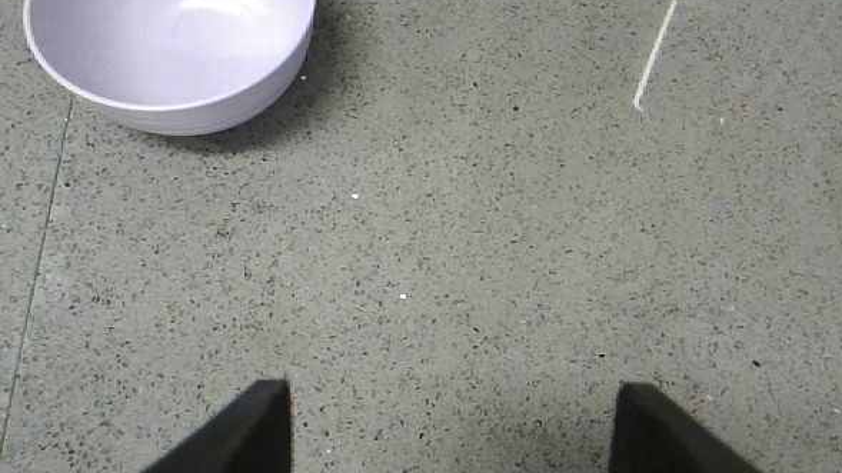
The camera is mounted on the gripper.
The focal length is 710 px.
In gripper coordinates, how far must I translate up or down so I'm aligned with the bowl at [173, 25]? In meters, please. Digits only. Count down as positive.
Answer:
-0.05
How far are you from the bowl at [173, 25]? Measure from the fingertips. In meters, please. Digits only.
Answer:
0.34
